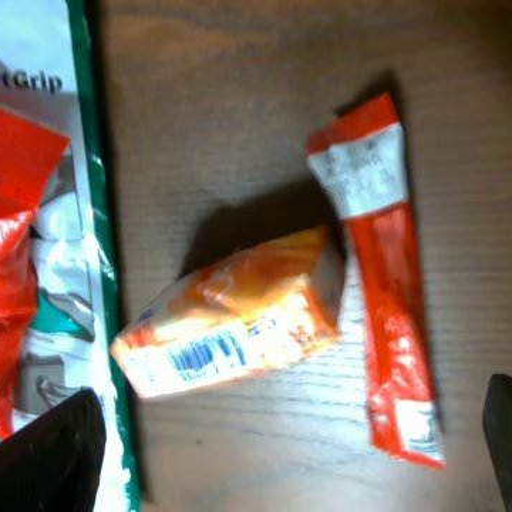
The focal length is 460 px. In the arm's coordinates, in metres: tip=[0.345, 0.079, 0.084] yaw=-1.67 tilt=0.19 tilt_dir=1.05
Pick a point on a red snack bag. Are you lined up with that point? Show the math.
Red snack bag: pixel (354, 151)
Going straight down, the gripper lands at: (308, 325)
Offset right in the picture: about 0.009 m
Offset up in the picture: about 0.046 m
Picture right, in the arm's axes = (cos(yaw), sin(yaw)) = (cos(-1.67), sin(-1.67)) = (-0.099, -0.995)
Picture up, in the arm's axes = (-sin(yaw), cos(yaw)) = (0.995, -0.099)
Move = offset right * picture right + offset up * picture up = 0.009 * (-0.099, -0.995) + 0.046 * (0.995, -0.099) = (0.045, -0.014) m
New position = tip + move = (0.345, 0.079) + (0.045, -0.014) = (0.390, 0.065) m
Length of the move = sqrt(0.045^2 + (-0.014)^2) = 0.047 m
Lined up (within 0.02 m)? 0.047 >= 0.02, so no
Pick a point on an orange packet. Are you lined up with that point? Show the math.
Orange packet: pixel (241, 319)
Going straight down, the gripper lands at: (308, 325)
Offset right in the picture: about -0.021 m
Offset up in the picture: about 0.000 m
Picture right, in the arm's axes = (cos(yaw), sin(yaw)) = (cos(-1.67), sin(-1.67)) = (-0.099, -0.995)
Picture up, in the arm's axes = (-sin(yaw), cos(yaw)) = (0.995, -0.099)
Move = offset right * picture right + offset up * picture up = -0.021 * (-0.099, -0.995) + 0.000 * (0.995, -0.099) = (0.002, 0.021) m
New position = tip + move = (0.345, 0.079) + (0.002, 0.021) = (0.347, 0.100) m
Length of the move = sqrt(0.002^2 + 0.021^2) = 0.021 m
Lined up (within 0.02 m)? 0.021 >= 0.02, so no
